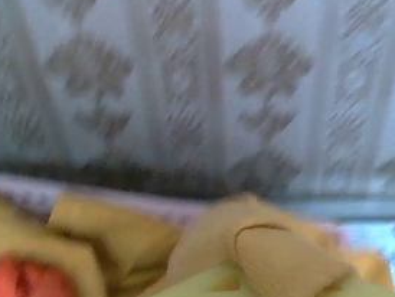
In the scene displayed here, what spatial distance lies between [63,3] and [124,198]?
0.161 meters

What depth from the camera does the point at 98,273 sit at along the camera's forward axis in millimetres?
461

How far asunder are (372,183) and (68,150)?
0.292m

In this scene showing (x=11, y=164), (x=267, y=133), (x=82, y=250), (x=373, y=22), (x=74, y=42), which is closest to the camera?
(x=373, y=22)

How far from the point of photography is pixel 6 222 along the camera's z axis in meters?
0.454

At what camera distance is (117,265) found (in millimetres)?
481

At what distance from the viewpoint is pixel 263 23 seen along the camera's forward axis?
0.405 metres

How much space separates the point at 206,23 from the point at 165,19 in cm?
3.1

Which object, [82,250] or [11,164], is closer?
[82,250]

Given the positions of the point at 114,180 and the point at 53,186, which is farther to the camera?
the point at 114,180

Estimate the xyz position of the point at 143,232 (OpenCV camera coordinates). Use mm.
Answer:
(-42, 66, 469)

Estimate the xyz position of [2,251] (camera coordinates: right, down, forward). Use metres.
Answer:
(-0.143, 0.075, 0.447)

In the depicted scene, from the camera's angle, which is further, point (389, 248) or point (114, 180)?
point (114, 180)

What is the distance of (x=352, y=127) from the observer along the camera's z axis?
48.6 centimetres

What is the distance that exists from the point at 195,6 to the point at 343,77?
135 millimetres

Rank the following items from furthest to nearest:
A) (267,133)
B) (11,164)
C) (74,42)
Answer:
1. (11,164)
2. (267,133)
3. (74,42)

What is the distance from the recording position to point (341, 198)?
0.557m

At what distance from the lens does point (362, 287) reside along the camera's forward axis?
79 mm

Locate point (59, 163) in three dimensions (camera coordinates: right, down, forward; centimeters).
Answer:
(-12.7, 1.2, 54.8)

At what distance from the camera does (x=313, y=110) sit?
0.473 meters

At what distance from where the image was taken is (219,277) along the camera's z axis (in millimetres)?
86

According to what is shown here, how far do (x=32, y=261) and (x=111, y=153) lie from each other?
0.396ft

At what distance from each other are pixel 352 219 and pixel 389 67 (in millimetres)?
171
